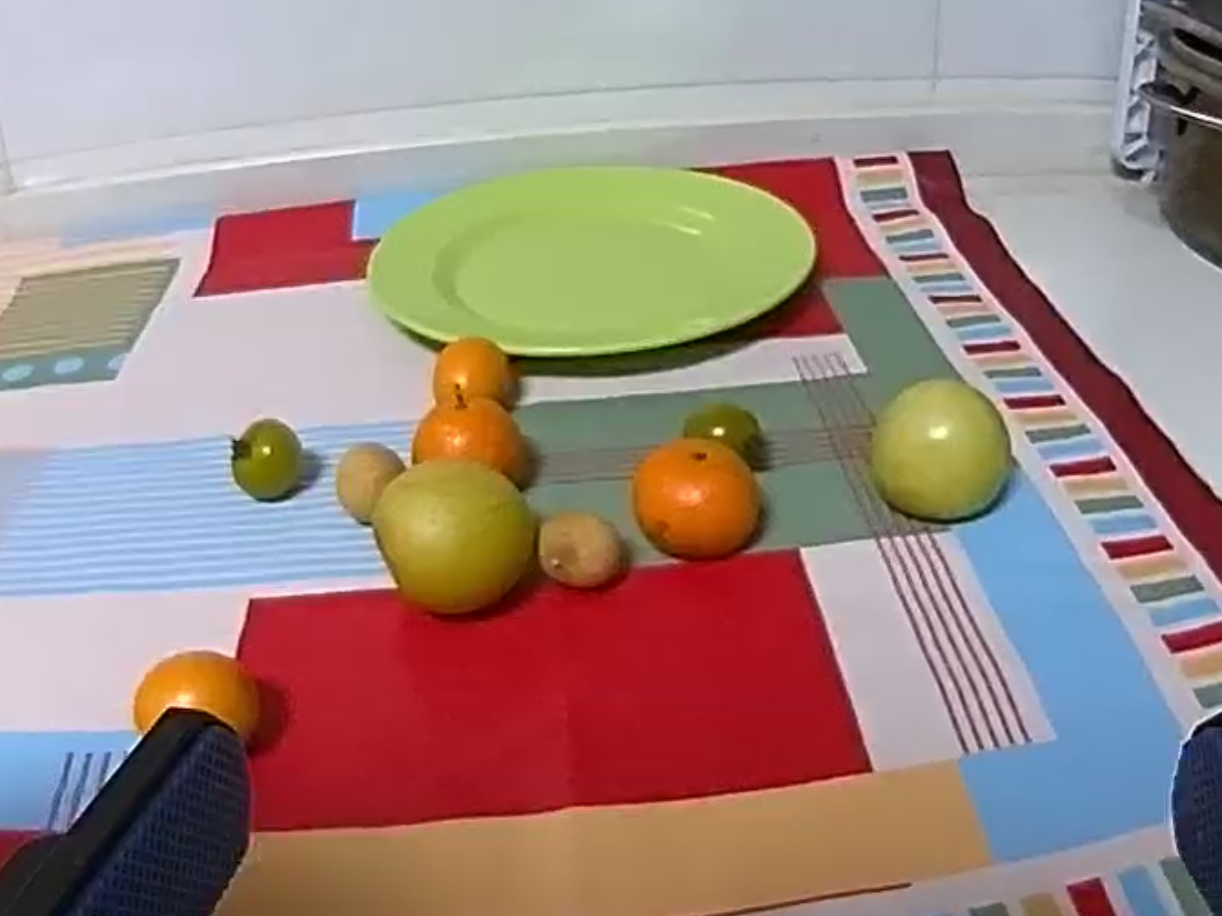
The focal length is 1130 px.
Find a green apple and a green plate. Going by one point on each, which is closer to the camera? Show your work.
Green apple: at (935, 447), depth: about 37.2 cm
Green plate: at (601, 257), depth: about 57.0 cm
Compare the depths: 37.2 < 57.0
Answer: green apple
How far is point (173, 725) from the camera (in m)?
0.099
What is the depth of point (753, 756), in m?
0.297
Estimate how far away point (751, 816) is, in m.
0.280
